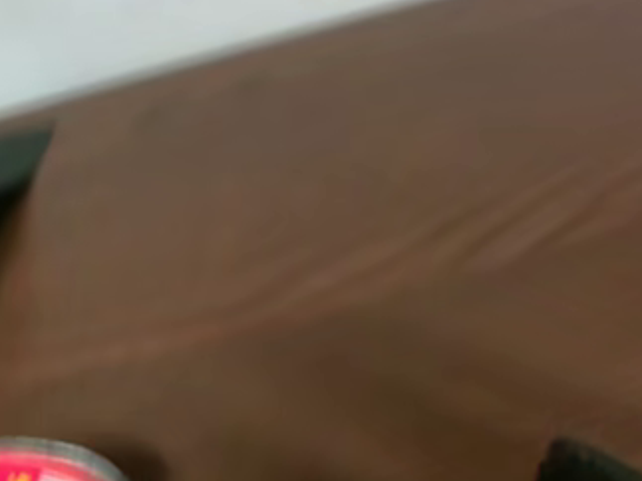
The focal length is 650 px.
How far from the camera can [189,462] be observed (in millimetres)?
301

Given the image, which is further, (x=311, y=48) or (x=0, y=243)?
(x=311, y=48)

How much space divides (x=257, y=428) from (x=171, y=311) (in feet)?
0.329

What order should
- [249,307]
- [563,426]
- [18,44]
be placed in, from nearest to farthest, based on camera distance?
[563,426]
[249,307]
[18,44]

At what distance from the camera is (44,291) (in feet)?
1.313

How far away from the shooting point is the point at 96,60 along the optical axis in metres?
0.585

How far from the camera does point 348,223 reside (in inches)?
16.75

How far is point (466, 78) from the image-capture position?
55.1 centimetres

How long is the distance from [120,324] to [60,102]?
12.57 inches

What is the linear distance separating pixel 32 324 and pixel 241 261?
137 mm

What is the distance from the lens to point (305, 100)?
1.809 ft

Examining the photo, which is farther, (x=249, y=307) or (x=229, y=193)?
(x=229, y=193)

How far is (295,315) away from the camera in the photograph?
1.208 feet

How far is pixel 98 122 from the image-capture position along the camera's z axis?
563 millimetres

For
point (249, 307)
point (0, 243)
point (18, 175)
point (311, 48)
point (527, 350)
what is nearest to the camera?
point (527, 350)

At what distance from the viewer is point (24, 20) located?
54.2 centimetres

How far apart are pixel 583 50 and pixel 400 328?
0.333 m

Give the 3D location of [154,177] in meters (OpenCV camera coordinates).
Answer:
(-0.129, -0.048, 0.487)

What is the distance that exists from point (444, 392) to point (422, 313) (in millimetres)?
53

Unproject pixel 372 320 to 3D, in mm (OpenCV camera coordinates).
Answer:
(27, 44, 360)

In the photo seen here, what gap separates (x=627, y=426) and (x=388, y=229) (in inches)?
6.71

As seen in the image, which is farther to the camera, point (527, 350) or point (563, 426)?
point (527, 350)

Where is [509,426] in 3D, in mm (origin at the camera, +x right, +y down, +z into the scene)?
(84, 84, 306)
